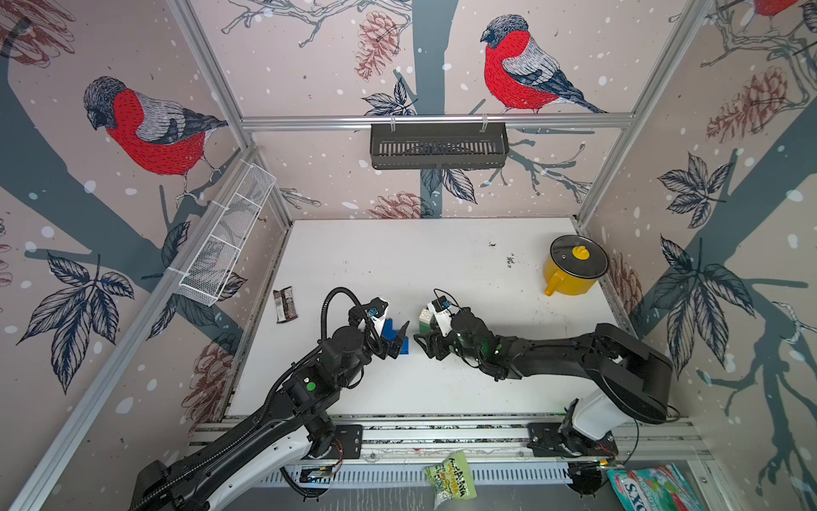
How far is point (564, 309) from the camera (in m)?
0.989
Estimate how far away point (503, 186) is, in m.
1.171
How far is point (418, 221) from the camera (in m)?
1.256
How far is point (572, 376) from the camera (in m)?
0.528
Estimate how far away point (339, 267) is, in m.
1.091
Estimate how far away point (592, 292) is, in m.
1.013
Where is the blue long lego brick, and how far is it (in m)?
(405, 350), 0.870 m
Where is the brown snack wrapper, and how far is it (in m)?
(286, 309), 0.968 m
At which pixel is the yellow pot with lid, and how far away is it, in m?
(574, 263), 0.946 m
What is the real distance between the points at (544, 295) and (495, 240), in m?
0.273
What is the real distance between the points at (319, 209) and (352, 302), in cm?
73.5
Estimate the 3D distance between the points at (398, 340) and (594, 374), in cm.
37.5
